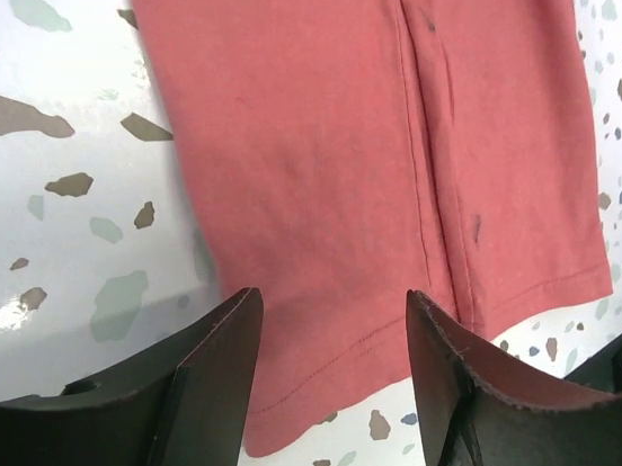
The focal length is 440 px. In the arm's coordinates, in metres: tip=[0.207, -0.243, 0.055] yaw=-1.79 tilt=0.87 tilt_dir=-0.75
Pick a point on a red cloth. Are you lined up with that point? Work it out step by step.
Red cloth: pixel (380, 114)
Where the gripper would land if it went straight down: (278, 269)
Offset right in the picture ~ 0.052 m
Offset up in the picture ~ 0.070 m
Picture right, in the arm's axes = (cos(yaw), sin(yaw)) = (cos(-1.79), sin(-1.79)) = (-0.217, -0.976)
Picture up, in the arm's axes = (-sin(yaw), cos(yaw)) = (0.976, -0.217)
Move = offset right * picture right + offset up * picture up = 0.052 * (-0.217, -0.976) + 0.070 * (0.976, -0.217) = (0.057, -0.066) m
Target = tip + move = (0.207, -0.243) + (0.057, -0.066) = (0.264, -0.309) m
Distance to move = sqrt(0.057**2 + (-0.066)**2) = 0.087 m
Lined up (within 0.02 m)? 0.087 >= 0.02, so no
